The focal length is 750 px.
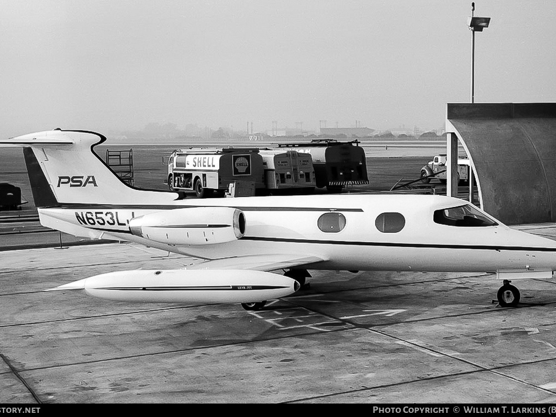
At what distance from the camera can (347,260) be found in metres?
15.3

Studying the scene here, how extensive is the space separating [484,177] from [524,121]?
4122mm

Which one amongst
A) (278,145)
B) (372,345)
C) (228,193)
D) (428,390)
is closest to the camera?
(428,390)

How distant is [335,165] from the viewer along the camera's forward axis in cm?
4295

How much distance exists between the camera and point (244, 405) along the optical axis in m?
9.52

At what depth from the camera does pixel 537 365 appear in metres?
11.0

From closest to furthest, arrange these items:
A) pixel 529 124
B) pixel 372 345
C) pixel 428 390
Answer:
pixel 428 390
pixel 372 345
pixel 529 124

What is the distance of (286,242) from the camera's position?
1555 cm

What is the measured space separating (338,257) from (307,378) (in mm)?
4983

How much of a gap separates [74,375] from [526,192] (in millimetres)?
20742

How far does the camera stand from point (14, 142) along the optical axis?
15356 millimetres

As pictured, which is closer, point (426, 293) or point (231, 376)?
point (231, 376)

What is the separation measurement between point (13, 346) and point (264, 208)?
580 centimetres

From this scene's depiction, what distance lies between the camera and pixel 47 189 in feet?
55.3

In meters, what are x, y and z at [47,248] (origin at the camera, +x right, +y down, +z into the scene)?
(-7.41, 1.28, 24.22)

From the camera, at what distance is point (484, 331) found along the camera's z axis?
12966 mm

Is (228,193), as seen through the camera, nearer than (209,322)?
No

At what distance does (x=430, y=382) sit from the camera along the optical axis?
403 inches

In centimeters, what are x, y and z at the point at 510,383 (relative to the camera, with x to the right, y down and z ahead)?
(315, 237, 1010)

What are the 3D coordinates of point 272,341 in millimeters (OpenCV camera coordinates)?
(-94, 2243, 12644)

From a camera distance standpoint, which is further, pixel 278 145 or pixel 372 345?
pixel 278 145

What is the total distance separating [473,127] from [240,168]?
578 inches

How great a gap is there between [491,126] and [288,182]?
14.0 m
